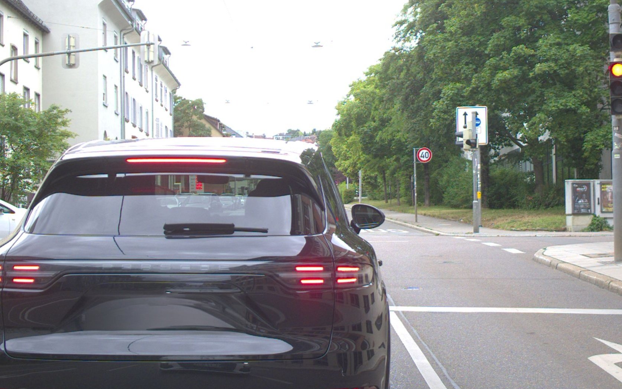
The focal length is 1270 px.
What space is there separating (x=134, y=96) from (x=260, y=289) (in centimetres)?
7319

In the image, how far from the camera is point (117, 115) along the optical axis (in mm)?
70678

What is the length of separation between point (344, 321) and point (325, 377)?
0.27 m

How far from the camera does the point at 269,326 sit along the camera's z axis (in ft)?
17.7

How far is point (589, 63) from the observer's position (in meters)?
40.0

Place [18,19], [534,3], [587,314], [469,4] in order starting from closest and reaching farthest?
1. [587,314]
2. [534,3]
3. [469,4]
4. [18,19]

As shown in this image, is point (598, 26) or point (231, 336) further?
point (598, 26)

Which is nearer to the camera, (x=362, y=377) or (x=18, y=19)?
(x=362, y=377)

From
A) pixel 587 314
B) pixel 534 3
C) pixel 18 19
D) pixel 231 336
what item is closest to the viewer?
pixel 231 336

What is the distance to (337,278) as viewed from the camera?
5506 millimetres

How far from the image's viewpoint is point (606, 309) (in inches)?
570

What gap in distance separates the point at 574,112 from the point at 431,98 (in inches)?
357

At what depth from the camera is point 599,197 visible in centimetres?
3652

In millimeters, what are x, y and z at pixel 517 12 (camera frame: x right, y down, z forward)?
(7386, -6479, 45400)

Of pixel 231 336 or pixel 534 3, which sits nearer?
pixel 231 336

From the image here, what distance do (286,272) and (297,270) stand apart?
0.07 m

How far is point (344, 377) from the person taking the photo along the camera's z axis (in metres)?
5.35

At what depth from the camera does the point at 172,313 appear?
17.3ft

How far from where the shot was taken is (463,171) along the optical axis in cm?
7180

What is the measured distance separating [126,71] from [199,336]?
69.9 metres

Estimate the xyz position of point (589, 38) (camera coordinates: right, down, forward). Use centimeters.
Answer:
(913, -506, 4162)

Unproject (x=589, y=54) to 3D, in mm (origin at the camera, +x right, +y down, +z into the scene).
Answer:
(8681, -4319, 39531)

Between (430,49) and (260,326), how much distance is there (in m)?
48.5
